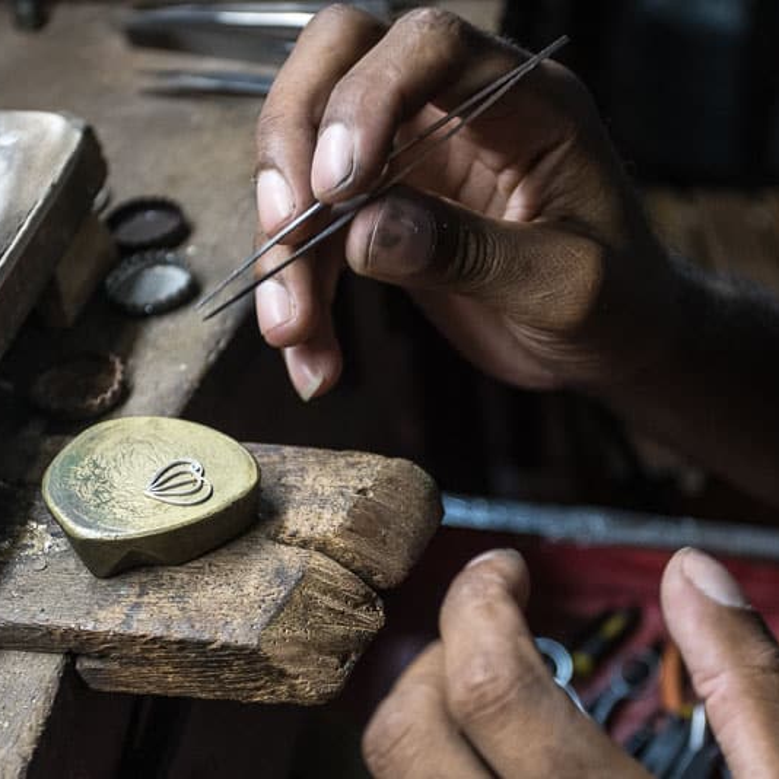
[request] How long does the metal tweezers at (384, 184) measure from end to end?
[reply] Roughly 0.143 metres.
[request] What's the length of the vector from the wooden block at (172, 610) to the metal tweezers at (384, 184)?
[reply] Roughly 0.152 metres.
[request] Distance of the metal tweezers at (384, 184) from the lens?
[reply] Roughly 0.530 metres.
